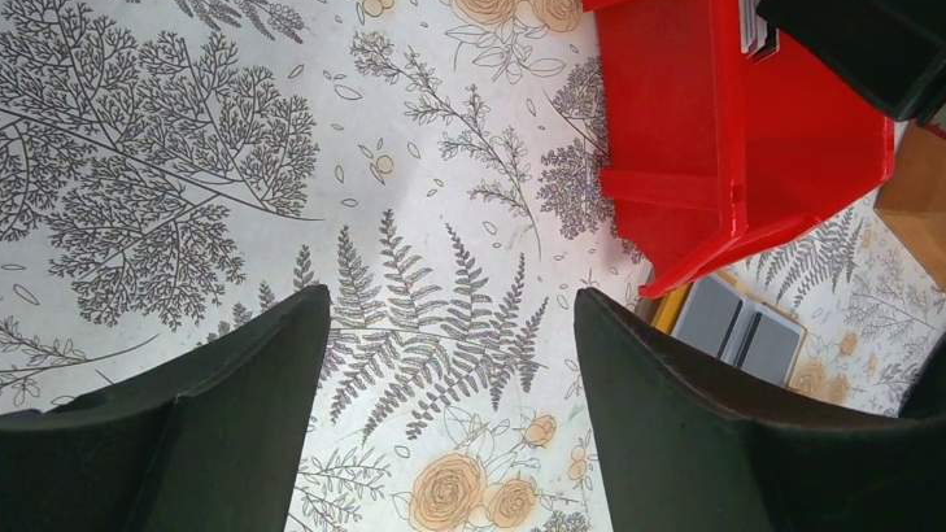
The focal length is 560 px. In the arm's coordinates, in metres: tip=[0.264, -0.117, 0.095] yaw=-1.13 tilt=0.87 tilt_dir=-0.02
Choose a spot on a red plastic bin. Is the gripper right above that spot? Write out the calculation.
Red plastic bin: at (776, 168)
Going straight down, the gripper lands at: (352, 248)
Gap right in the picture: about 0.223 m
Gap up in the picture: about 0.033 m
Picture right, in the arm's axes = (cos(yaw), sin(yaw)) = (cos(-1.13), sin(-1.13)) = (0.427, -0.904)
Picture up, in the arm's axes = (-sin(yaw), cos(yaw)) = (0.904, 0.427)
Move = gap right * picture right + gap up * picture up = 0.223 * (0.427, -0.904) + 0.033 * (0.904, 0.427) = (0.125, -0.188) m
Goal = tip + move = (0.264, -0.117) + (0.125, -0.188) = (0.389, -0.305) m
Distance to move = sqrt(0.125^2 + (-0.188)^2) = 0.226 m
Lined up (within 0.02 m)? 0.226 >= 0.02, so no
